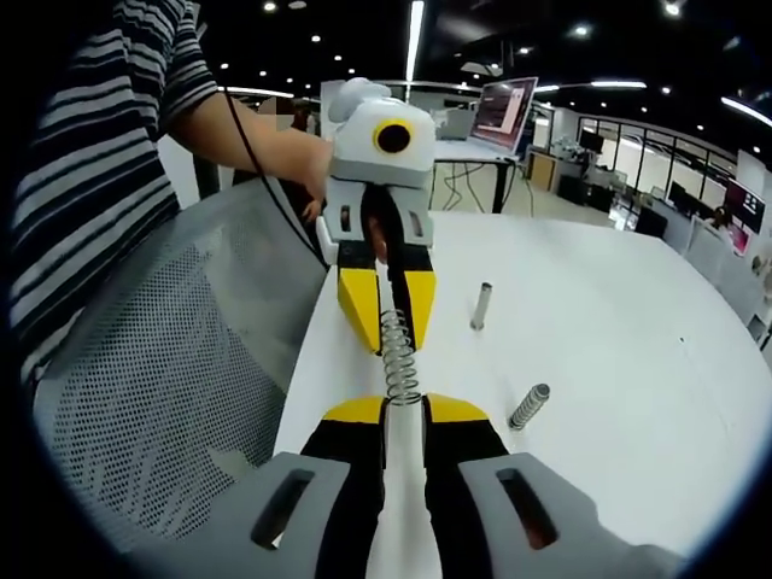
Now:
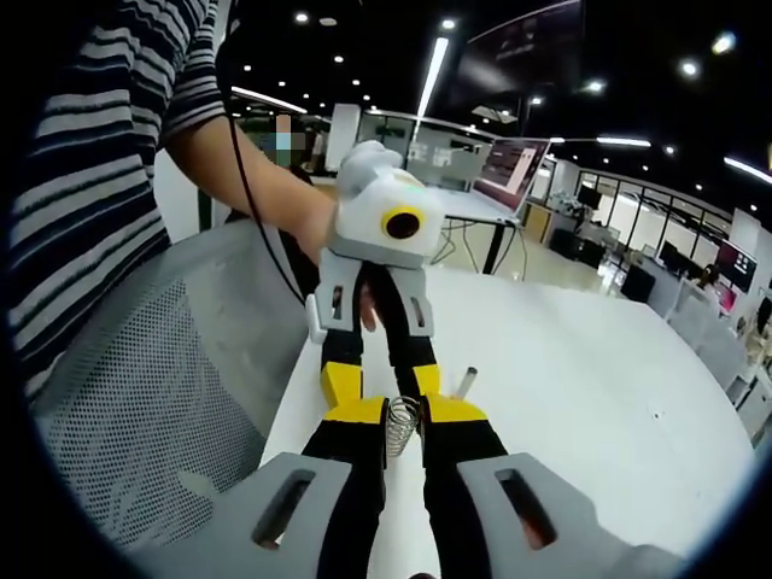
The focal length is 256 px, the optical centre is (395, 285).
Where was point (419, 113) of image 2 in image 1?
[407, 78]
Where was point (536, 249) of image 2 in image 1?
[543, 196]
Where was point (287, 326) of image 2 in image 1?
[302, 280]
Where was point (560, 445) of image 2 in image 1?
[587, 367]
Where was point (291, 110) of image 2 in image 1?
[278, 96]
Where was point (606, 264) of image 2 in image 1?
[616, 208]
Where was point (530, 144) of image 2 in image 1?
[518, 84]
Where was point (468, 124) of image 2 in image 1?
[459, 82]
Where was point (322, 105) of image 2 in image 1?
[308, 86]
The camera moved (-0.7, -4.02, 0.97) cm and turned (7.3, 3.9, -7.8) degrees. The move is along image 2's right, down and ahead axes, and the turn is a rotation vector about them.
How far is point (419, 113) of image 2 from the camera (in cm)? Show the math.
Match in image 1: (407, 78)
Lens distortion: too large to triangulate
Depth ≈ 481.1 cm
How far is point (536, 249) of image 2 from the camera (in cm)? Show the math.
Match in image 1: (543, 196)
Lens distortion: too large to triangulate
Depth ≈ 417.2 cm
